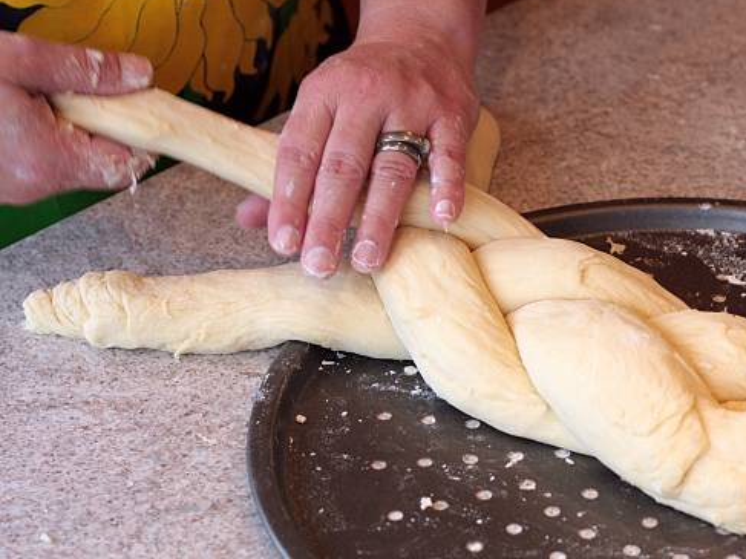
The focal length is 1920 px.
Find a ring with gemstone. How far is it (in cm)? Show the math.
Location: (405, 144)
Edge pixels: (377, 140), (428, 150)
Size in the image = √((428 - 377)² + (150 - 140)²) = 52 px
True size ≈ 2.3 cm
Distance = focal length × true size / size in the image = 1920 × 2.3 / 52 = 84.9 cm
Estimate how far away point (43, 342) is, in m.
0.875
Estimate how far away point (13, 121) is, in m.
0.798
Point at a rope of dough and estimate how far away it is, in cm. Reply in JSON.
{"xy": [546, 359], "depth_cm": 78.1}
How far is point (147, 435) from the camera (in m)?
0.818
